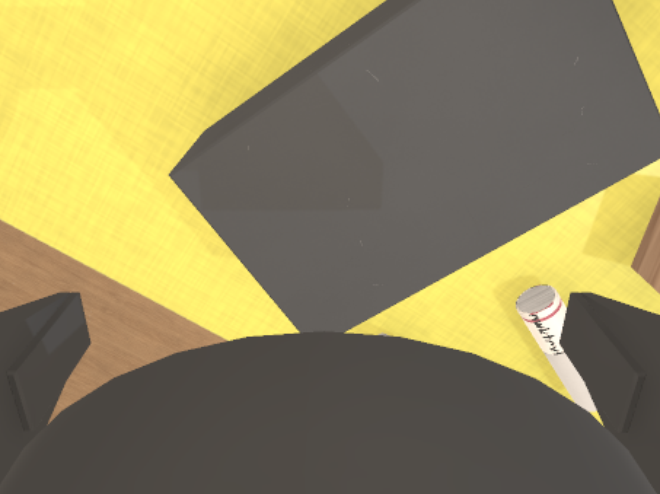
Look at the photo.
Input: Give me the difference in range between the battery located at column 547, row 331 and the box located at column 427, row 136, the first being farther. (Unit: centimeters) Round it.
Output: 8 centimetres.
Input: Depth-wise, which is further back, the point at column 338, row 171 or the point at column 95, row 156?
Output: The point at column 95, row 156.
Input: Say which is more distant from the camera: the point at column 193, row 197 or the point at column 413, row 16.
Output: The point at column 193, row 197.
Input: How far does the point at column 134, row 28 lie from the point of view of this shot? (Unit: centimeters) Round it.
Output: 19 centimetres.
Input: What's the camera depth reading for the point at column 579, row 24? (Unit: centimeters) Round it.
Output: 14 centimetres.
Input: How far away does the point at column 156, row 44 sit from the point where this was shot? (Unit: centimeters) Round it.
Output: 20 centimetres.
